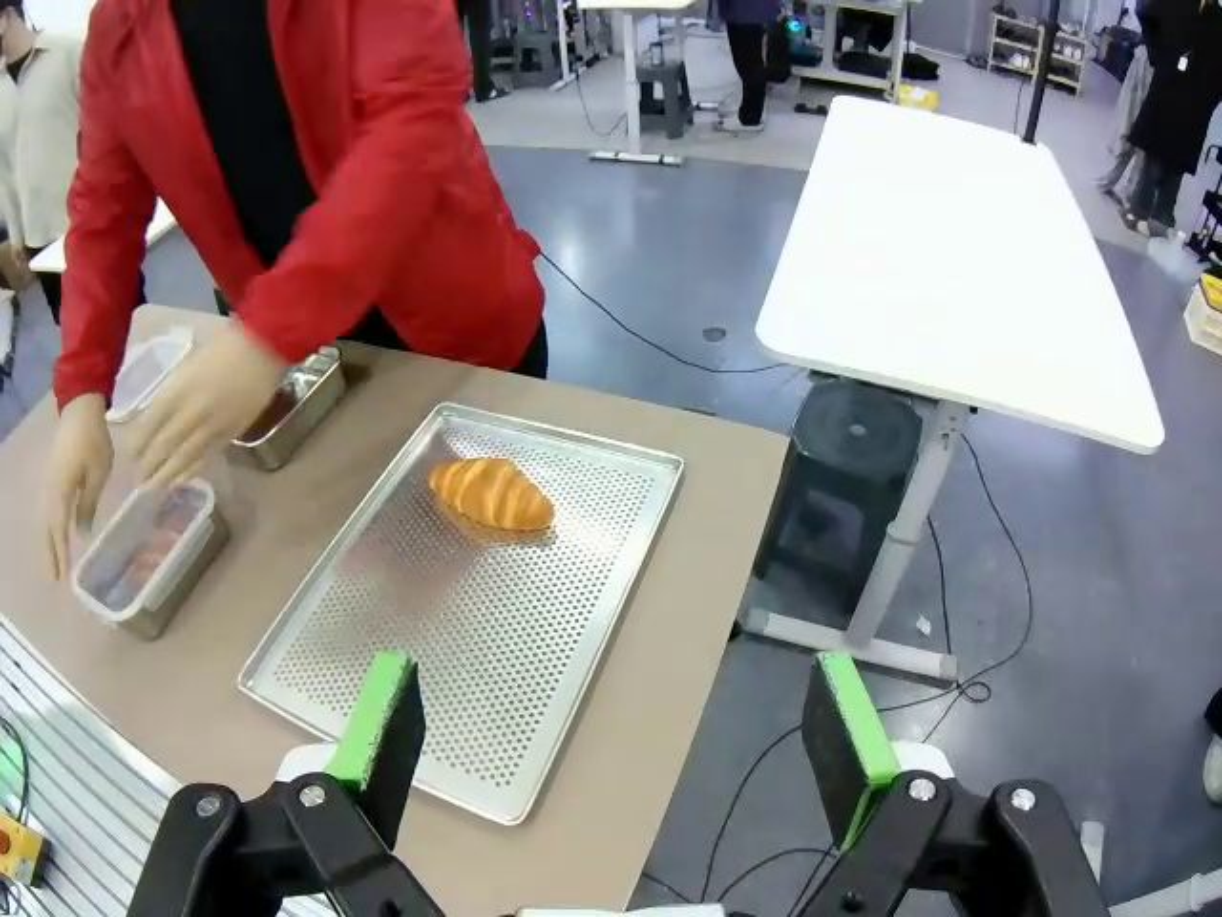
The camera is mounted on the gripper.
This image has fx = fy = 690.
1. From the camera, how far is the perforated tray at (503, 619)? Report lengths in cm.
61.5 centimetres
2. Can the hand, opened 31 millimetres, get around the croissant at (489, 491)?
Nope
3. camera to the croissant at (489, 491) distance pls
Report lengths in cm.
66.4 centimetres
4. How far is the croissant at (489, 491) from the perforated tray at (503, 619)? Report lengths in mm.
127 millimetres
